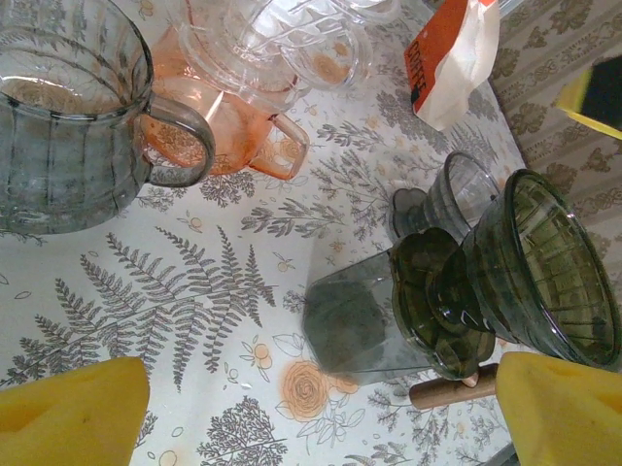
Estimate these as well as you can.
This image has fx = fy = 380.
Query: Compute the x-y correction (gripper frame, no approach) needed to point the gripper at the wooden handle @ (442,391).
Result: 9.6 centimetres to the right and 16.2 centimetres down
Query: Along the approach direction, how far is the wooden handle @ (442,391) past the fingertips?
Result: about 13.7 centimetres
